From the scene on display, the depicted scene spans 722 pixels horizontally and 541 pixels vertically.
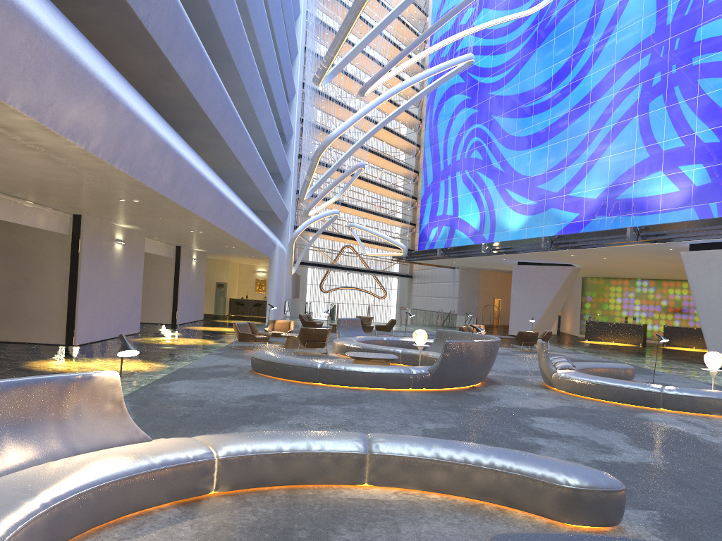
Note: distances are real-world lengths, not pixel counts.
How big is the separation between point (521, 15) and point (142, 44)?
18.0m

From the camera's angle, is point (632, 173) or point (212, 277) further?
point (212, 277)

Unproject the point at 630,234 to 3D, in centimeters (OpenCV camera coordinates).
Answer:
(937, -198, 2170)

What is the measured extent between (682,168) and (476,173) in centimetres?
1463

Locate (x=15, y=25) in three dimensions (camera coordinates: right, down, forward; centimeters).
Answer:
(-318, -246, 575)

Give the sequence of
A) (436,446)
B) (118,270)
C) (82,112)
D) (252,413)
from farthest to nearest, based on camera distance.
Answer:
(118,270) > (252,413) > (82,112) > (436,446)

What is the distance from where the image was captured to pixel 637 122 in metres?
24.3

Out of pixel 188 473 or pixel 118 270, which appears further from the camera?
pixel 118 270

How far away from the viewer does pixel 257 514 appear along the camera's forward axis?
16.0ft

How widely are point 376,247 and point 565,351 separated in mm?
34518

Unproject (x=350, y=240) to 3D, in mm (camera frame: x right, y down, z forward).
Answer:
(-913, -4286, 52191)

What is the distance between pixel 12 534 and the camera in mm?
3411

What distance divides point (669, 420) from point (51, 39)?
1015 centimetres

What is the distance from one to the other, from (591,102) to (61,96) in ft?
80.9

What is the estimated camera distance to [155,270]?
27075 millimetres

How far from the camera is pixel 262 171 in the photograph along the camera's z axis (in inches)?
999

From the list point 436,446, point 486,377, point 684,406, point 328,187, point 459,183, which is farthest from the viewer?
point 459,183

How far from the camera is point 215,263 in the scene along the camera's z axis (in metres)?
39.6

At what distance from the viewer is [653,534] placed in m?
4.94

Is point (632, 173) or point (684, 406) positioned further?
point (632, 173)

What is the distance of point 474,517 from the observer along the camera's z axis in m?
5.08

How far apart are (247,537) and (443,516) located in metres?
1.61

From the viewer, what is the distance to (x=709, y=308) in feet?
69.3
